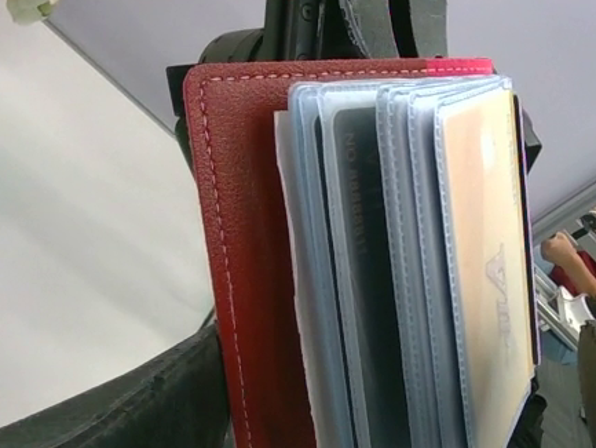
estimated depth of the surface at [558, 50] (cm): 76.8
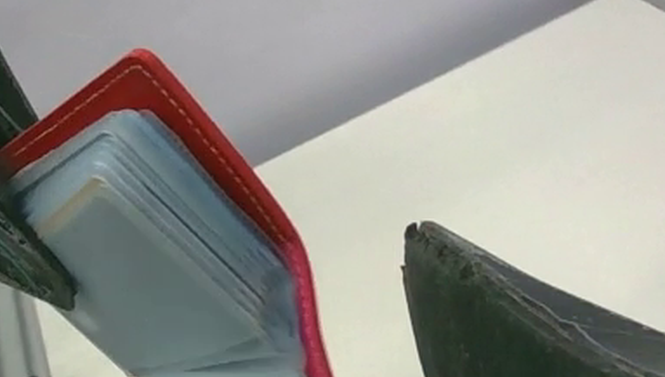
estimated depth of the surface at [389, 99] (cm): 85.2
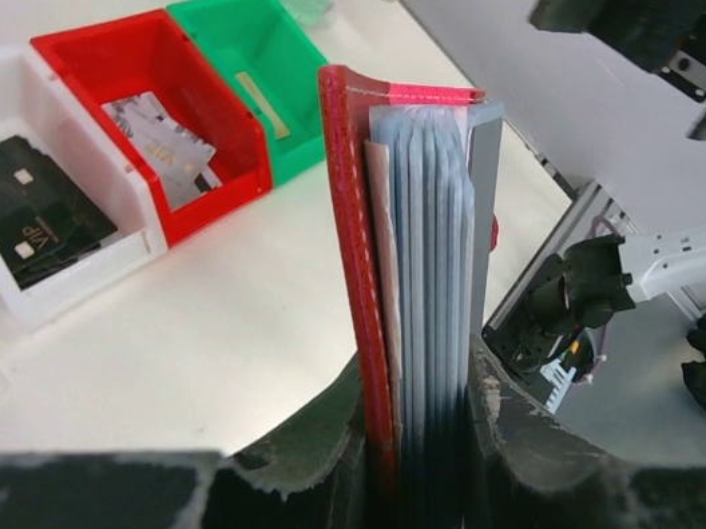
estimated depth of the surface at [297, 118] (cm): 65.6
